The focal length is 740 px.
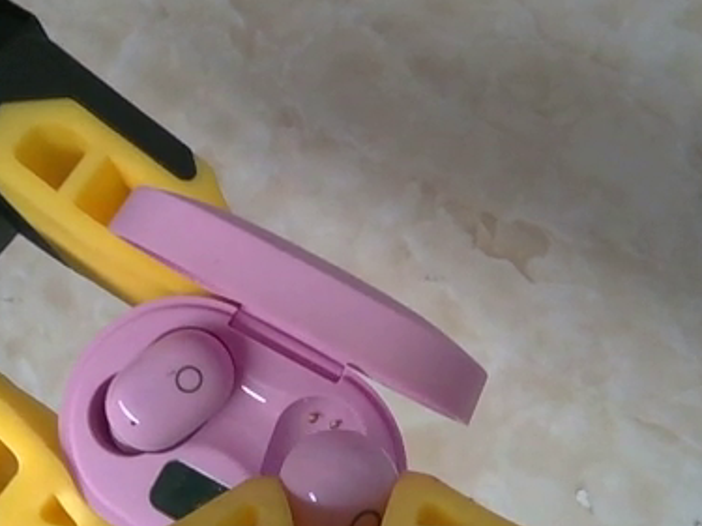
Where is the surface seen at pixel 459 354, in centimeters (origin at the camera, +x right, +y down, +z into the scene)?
(1.4, 1.2, 9.7)

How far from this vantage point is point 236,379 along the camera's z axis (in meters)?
0.12

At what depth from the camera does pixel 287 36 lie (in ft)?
1.47

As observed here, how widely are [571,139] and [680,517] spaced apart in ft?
0.64

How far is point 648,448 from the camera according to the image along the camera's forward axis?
345 mm

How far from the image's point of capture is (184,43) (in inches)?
18.15

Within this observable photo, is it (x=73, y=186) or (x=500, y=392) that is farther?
(x=500, y=392)

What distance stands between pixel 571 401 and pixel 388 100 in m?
0.19

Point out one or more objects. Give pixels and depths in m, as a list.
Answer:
- purple charging case (113, 433): 0.121 m

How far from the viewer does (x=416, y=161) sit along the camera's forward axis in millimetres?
409

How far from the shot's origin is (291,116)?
1.415ft

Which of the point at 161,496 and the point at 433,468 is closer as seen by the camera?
the point at 161,496

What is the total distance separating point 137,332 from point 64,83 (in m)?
0.05

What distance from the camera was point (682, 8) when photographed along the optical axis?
16.13 inches

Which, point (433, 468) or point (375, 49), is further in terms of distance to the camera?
point (375, 49)

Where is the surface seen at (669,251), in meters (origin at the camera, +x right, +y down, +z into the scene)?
(0.159, -0.006, 0.371)

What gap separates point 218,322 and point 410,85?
0.33 metres

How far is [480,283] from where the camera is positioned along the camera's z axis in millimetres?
382
